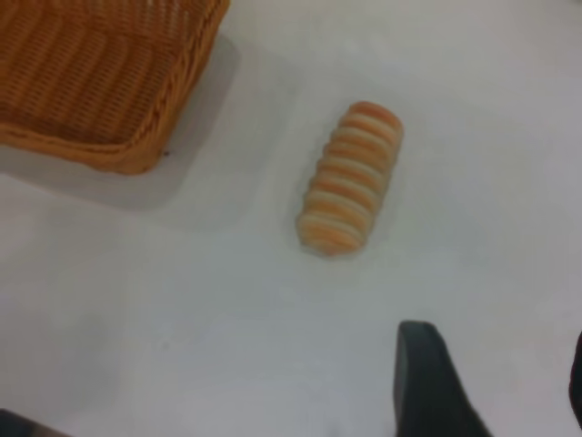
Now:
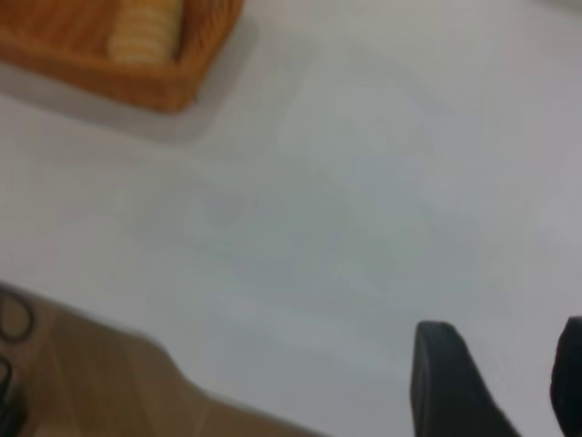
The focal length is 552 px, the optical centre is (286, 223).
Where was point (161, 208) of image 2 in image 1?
[124, 291]
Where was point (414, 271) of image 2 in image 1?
hidden
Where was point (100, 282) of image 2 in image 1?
[57, 385]
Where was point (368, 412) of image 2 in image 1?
out of view
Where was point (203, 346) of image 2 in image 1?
out of view
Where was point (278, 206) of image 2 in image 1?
[254, 285]
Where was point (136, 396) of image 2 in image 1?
hidden
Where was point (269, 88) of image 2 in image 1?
[249, 134]
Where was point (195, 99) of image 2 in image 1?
[165, 152]
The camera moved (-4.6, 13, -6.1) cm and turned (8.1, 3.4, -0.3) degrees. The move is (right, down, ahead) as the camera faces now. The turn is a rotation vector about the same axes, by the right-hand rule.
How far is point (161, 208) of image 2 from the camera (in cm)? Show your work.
In image 1: (124, 291)
Lens distortion: small
Without the rotation = (124, 291) rotated by (-8.1, -3.4, 0.3) degrees = (82, 373)
Parallax in y = 373 - 208 = 165 px
Pixels from centre = 373 - 223 = 150 px
Depth = (focal length * move down - pixels from centre * move ahead) / parallax = (552 * 13 - 150 * (-6.1)) / 165 = (7176 - (-915)) / 165 = 8091 / 165 = 49.0 cm
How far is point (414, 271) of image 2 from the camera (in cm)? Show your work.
In image 1: hidden, so can't triangulate
Depth by eye: about 48.3 cm
